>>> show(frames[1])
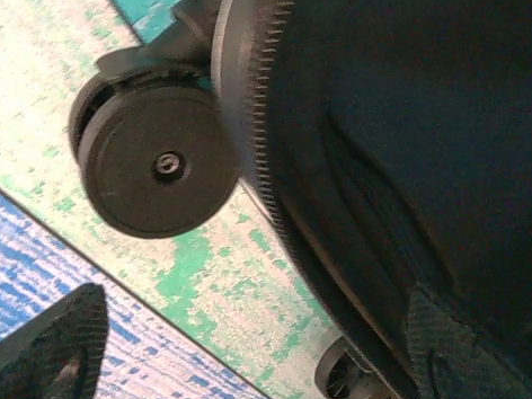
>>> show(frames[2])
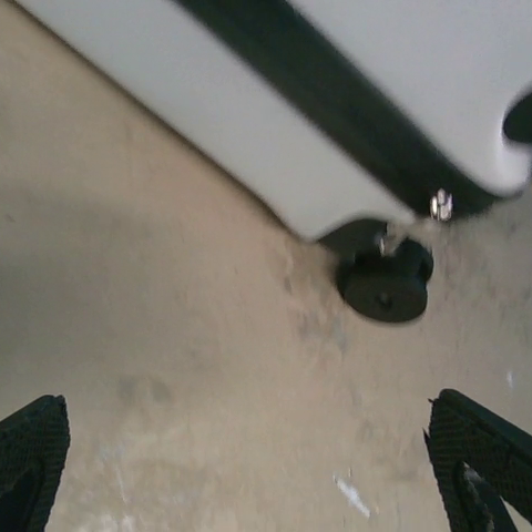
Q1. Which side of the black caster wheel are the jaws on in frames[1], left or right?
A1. right

